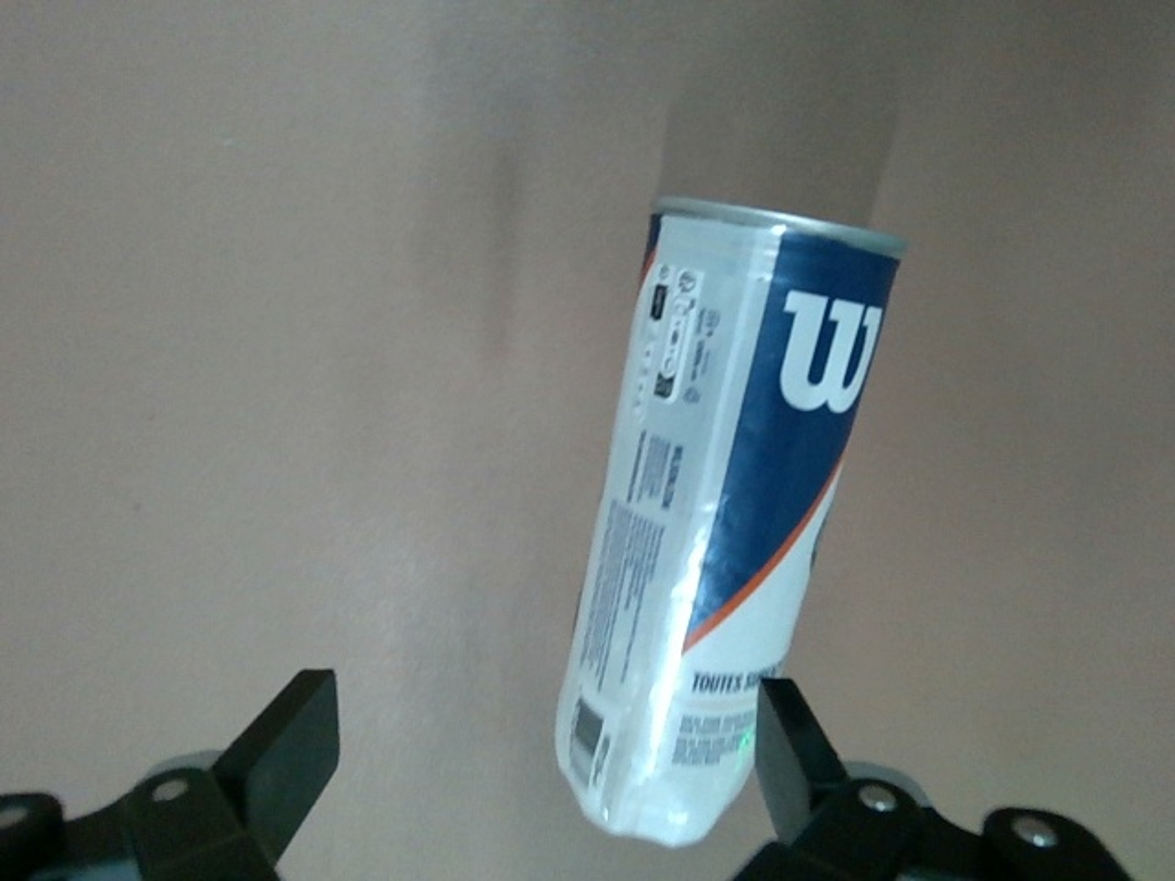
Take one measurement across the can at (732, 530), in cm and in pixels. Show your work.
Real size: about 6.8 cm
Opposite edges: (601, 504), (815, 547)
Size in the image = sqrt((815 - 601)^2 + (547 - 504)^2) = 218 px
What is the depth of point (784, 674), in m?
0.309
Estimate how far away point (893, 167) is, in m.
0.246
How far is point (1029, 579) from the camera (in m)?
0.301
